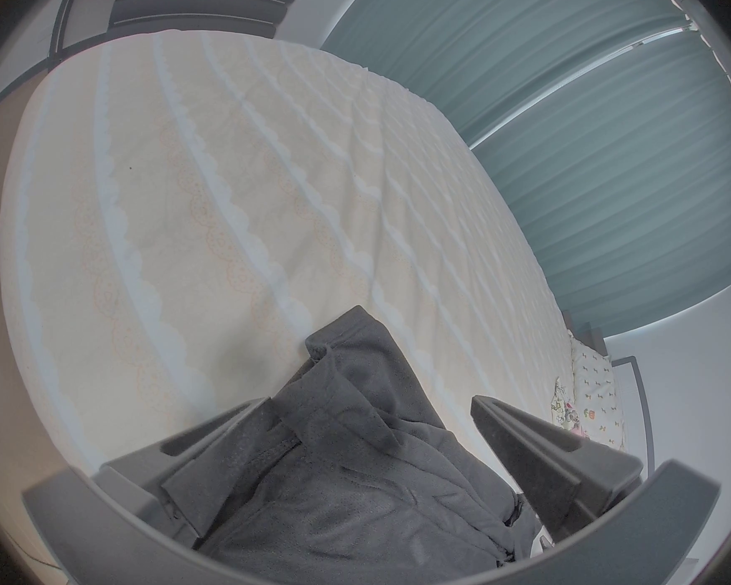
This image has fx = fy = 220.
In this image, the depth of the spot at column 210, row 387 is roughly 3.9 inches.
In this photo, of the spot at column 543, row 405 and the spot at column 499, row 149, the more distant one is the spot at column 499, row 149.
Comparing how far the spot at column 422, row 139 and the spot at column 426, row 430 are from the camera, the farther is the spot at column 422, row 139.
Of the pair the spot at column 302, row 251 and the spot at column 450, row 314, the one farther out is the spot at column 450, row 314.
